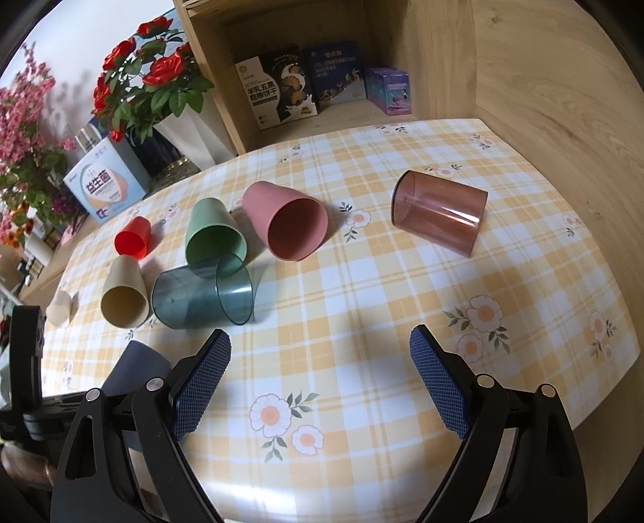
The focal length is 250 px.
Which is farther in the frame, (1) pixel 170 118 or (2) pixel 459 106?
(2) pixel 459 106

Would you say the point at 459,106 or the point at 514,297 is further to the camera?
the point at 459,106

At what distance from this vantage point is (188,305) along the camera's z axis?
20.3cm

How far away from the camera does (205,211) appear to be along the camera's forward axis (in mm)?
269

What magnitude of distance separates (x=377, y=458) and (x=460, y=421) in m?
0.125

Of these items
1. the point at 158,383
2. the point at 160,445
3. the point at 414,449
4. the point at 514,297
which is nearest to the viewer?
the point at 160,445

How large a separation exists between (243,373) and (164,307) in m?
0.101

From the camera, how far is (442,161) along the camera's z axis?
0.333m

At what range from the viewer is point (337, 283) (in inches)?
9.59

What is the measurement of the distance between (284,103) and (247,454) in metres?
0.722

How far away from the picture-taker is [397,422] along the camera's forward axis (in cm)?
15.7

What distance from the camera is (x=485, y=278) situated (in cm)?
20.9

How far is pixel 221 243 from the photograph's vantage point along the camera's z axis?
300mm

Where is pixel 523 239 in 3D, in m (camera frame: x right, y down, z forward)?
(0.244, -0.034, 0.221)

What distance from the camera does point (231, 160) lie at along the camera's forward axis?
46.1cm

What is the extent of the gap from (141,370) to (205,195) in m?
0.334

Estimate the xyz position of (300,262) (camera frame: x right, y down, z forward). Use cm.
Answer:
(-1.9, -0.6, 27.0)

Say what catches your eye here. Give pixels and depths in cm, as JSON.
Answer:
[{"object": "wooden shelf", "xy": [322, 93], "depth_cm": 60.2}, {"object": "checked tablecloth", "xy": [362, 306], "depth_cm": 22.3}]
